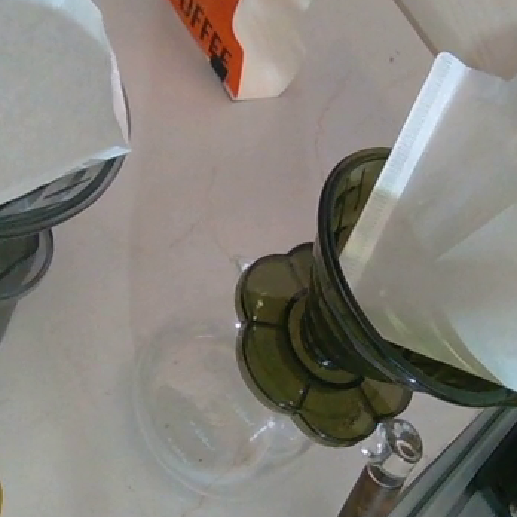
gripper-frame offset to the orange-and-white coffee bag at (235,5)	4 centimeters left; 5 centimeters up; 40 centimeters forward
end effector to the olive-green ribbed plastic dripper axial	12 centimeters
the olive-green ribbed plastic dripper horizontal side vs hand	Right
